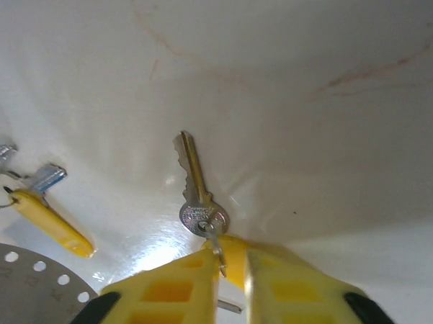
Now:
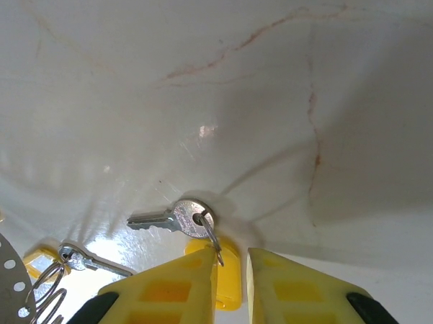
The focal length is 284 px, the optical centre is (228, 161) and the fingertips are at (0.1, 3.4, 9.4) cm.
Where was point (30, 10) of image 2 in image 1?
[148, 24]
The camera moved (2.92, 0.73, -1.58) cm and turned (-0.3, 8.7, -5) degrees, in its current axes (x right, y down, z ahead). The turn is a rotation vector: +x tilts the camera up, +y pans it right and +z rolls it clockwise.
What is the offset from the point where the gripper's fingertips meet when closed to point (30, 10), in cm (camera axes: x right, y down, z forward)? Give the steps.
In image 1: (148, 24)
Lens distortion: small
With the camera's turn undone = (148, 24) rotated by (0.3, -8.7, 5) degrees = (112, 6)
Shift in x = 112 - 30 = 82 px
Pixels from centre = 112 - 228 = -116 px
Depth = (focal length · move right - pixels from centre · move ahead) / shift = (284 · 2.92 - (-116) · (-1.58)) / 82 = (829.28 - 183.28) / 82 = 646 / 82 = 7.9 cm
Right of the camera = (x - centre x) · depth / focal length = (30 - 228) · 7.9 / 284 = -5.5 cm
Down from the camera = (y - centre y) · depth / focal length = (10 - 161) · 7.9 / 284 = -4.2 cm
Offset = (right, down, depth) - fingertips = (-5.5, -4.2, 7.9) - (0.1, 3.4, 9.4) = (-5.6, -7.6, -1.5) cm
Is that point where the fingertips would close? no
